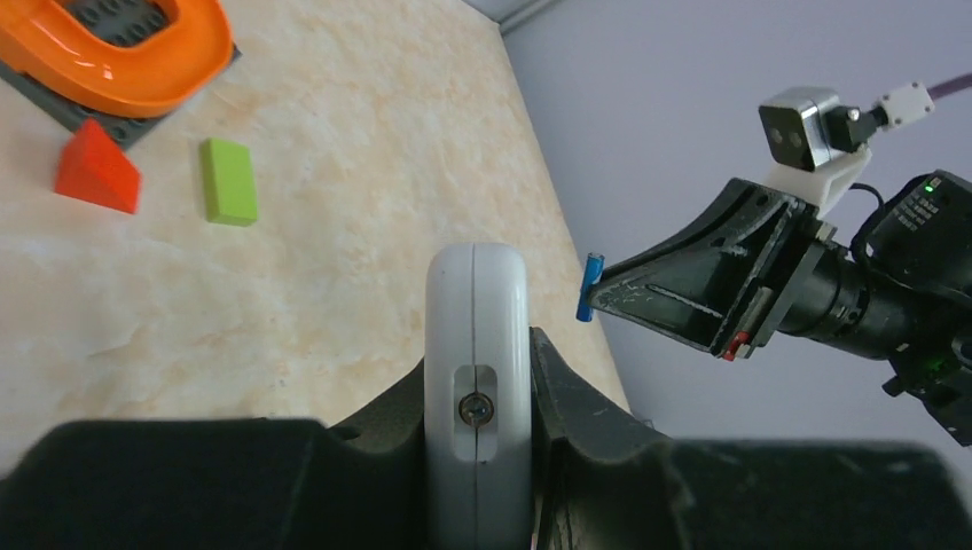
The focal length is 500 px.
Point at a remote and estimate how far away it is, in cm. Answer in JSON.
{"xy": [477, 355], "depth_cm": 7.7}
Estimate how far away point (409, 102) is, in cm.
51.7
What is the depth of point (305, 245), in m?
0.347
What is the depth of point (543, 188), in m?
0.761
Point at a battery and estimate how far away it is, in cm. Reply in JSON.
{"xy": [588, 281], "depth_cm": 30.0}
